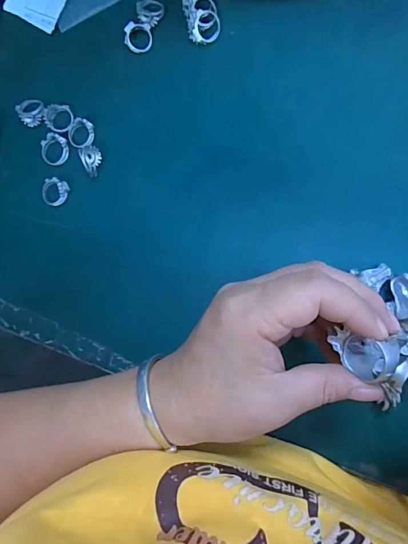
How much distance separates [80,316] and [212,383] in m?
0.157

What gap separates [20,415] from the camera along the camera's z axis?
0.713 feet

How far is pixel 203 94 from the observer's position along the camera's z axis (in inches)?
11.94

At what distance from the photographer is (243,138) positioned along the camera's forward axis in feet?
0.970

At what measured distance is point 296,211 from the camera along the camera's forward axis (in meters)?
0.290

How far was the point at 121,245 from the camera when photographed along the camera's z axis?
0.302 meters

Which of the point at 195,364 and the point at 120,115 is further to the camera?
the point at 120,115

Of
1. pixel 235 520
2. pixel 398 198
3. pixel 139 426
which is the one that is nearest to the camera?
pixel 235 520

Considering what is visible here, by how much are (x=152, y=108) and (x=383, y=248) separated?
0.201m

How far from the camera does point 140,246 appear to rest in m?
0.299

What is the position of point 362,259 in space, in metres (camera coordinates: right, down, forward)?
(0.111, -0.009, 0.277)

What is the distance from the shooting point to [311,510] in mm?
188

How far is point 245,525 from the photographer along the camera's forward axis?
168mm

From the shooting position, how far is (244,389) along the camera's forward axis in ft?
0.595

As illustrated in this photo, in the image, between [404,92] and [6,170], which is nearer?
[404,92]

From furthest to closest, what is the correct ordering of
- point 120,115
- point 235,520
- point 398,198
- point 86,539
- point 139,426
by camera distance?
point 120,115, point 398,198, point 139,426, point 235,520, point 86,539

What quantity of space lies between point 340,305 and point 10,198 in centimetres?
27.0

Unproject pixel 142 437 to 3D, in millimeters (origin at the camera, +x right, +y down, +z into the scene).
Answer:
(-31, 82, 197)

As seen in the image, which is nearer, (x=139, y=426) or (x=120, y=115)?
(x=139, y=426)

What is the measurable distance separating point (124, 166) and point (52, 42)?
124mm

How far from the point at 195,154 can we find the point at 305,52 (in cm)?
11.1

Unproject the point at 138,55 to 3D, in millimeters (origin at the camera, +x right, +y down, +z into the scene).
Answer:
(-52, -171, 313)

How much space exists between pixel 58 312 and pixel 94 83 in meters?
0.184
